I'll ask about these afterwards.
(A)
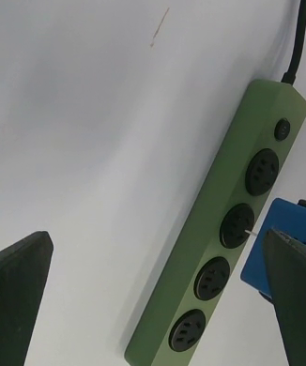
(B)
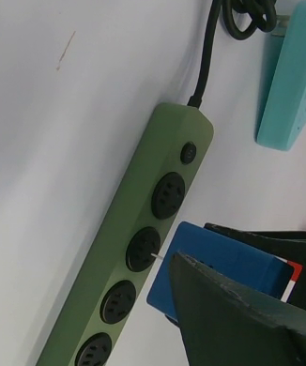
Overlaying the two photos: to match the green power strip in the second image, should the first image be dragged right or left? Left
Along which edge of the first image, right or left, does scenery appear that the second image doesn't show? Left
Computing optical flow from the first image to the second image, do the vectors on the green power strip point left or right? Left
